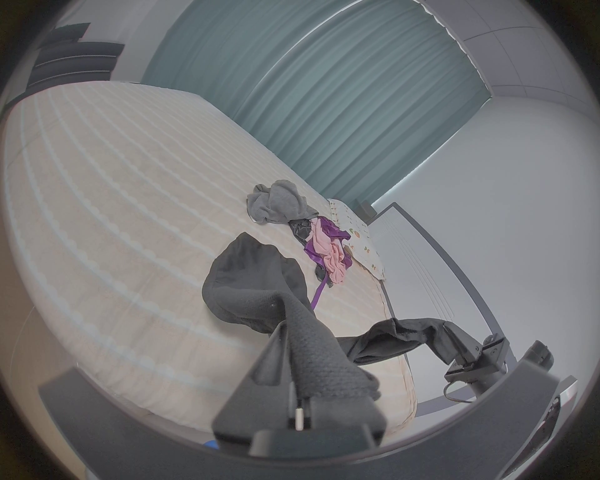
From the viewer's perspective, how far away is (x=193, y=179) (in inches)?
15.34

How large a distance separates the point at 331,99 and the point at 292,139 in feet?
1.759

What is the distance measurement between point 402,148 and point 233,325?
1.942 meters

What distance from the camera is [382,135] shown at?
4.324 feet

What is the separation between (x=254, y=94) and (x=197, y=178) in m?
1.469

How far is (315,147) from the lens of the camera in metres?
1.470

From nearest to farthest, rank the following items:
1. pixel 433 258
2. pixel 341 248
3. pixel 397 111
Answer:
pixel 341 248 < pixel 433 258 < pixel 397 111

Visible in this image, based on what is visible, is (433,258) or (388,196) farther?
(388,196)

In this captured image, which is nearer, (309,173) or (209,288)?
(209,288)

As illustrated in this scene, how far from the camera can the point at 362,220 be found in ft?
4.609

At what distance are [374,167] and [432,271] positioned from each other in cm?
121.9

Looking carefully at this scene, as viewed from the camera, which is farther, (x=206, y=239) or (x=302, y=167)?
(x=302, y=167)

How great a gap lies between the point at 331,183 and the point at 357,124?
25.79 inches

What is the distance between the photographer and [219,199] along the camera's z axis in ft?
1.386

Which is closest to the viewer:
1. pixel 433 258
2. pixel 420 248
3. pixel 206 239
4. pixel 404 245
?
pixel 206 239

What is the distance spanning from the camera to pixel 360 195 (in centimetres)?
170.9

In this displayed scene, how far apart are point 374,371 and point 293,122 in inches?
72.58

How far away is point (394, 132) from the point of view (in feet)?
4.197

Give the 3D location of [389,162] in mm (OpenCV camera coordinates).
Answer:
(940, -803, 1460)

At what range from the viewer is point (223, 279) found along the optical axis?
10.35 inches

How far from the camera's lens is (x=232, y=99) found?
1.230 m

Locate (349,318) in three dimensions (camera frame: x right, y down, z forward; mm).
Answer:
(173, 270, 511)

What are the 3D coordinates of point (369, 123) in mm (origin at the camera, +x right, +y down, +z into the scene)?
(671, -1114, 1270)
